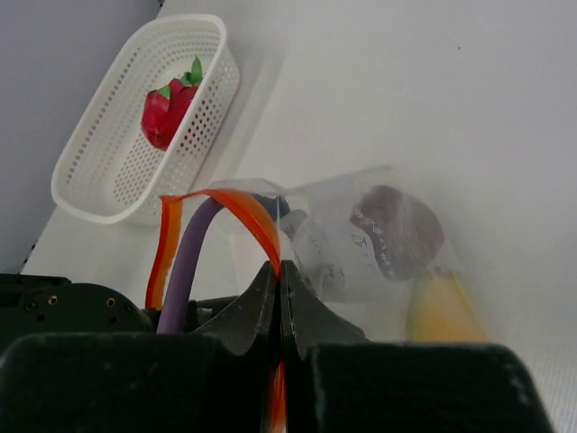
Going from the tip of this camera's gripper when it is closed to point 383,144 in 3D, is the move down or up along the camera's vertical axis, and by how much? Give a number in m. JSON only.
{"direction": "up", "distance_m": 0.112}

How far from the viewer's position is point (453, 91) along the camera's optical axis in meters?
0.417

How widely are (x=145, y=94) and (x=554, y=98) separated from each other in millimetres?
627

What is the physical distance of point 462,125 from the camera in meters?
0.399

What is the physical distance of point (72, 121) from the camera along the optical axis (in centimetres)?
74.3

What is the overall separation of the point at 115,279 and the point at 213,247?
0.185 meters

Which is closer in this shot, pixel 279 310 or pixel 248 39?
pixel 279 310

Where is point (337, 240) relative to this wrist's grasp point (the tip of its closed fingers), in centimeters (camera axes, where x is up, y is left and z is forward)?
(-0.2, -5.7, 23.3)

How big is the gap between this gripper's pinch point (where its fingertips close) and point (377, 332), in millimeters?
238

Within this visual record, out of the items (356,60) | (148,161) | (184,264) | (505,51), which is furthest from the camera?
(148,161)

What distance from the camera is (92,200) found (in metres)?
0.591

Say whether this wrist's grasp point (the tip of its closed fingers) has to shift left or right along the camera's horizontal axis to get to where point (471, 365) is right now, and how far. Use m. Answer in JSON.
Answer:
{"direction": "right", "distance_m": 0.021}

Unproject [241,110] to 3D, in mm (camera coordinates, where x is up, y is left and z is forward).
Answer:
(173, 75, 560)

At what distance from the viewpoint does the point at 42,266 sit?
0.638 m

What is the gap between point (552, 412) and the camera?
0.931ft

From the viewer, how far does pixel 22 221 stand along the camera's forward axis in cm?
70.6

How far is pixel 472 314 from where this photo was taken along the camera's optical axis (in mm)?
329

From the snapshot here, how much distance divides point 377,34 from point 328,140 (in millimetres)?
176

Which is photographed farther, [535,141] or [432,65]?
[432,65]

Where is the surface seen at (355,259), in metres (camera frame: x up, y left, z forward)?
(-0.042, -0.070, 0.371)

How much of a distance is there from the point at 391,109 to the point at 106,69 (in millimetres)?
659

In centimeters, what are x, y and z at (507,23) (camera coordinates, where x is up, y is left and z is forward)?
(23.7, -26.3, 42.0)

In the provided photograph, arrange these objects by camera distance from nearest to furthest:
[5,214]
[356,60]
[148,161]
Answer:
[356,60]
[148,161]
[5,214]

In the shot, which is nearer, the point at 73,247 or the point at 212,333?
the point at 212,333

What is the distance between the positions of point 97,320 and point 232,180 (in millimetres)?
379

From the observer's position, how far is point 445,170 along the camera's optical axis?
0.389m

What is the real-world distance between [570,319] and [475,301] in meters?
0.072
